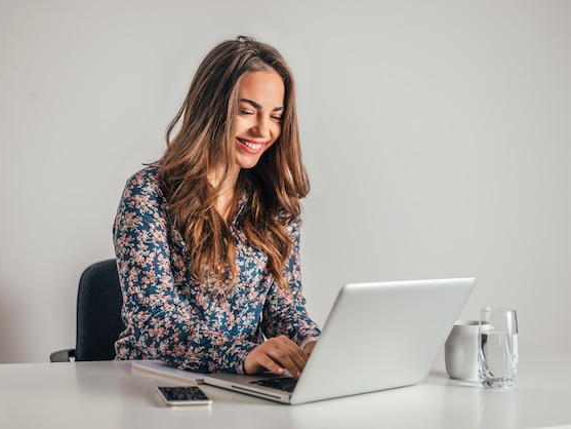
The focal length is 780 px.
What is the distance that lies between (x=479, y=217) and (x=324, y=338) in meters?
2.33

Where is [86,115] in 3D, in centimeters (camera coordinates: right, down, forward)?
(-74, -37, 288)

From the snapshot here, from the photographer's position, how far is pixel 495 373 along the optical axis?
1.51 m

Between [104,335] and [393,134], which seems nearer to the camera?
[104,335]

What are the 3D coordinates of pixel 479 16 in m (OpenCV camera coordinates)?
(0.86, -0.88, 3.47)

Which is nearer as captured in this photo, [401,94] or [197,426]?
[197,426]

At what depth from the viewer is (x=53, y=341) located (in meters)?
2.88

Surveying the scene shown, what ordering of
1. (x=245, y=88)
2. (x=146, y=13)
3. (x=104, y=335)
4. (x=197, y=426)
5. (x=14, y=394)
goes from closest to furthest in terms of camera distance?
(x=197, y=426) < (x=14, y=394) < (x=245, y=88) < (x=104, y=335) < (x=146, y=13)

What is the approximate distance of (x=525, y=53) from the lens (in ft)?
11.6

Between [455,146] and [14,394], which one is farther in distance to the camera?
[455,146]

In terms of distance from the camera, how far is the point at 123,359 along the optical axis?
1.99 meters

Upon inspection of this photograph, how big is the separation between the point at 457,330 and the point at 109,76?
181cm

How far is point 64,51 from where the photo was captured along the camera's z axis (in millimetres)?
2846

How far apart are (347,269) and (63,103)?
4.34 ft

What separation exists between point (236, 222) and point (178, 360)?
0.56 meters

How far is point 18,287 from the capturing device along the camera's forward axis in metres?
2.82

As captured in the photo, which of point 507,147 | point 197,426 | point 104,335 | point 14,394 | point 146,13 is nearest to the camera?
point 197,426

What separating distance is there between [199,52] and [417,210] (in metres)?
1.15

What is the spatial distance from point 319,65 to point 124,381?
1.98m

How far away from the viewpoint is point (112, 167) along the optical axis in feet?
9.56

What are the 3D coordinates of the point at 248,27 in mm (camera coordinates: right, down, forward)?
(-148, -749, 3122)

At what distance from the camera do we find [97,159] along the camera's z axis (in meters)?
2.90

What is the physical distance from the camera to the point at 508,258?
11.5 ft
